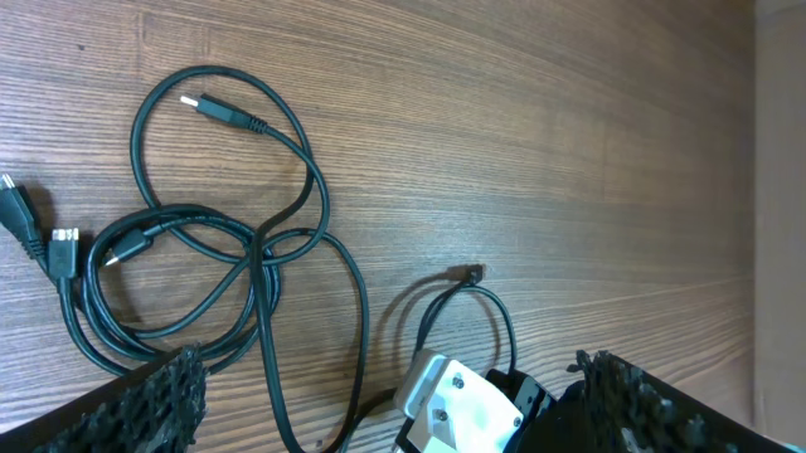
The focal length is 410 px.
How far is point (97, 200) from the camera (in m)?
0.23
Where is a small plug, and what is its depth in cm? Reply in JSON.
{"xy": [63, 246], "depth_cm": 21.4}
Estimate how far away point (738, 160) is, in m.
0.71
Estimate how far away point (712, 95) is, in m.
0.65
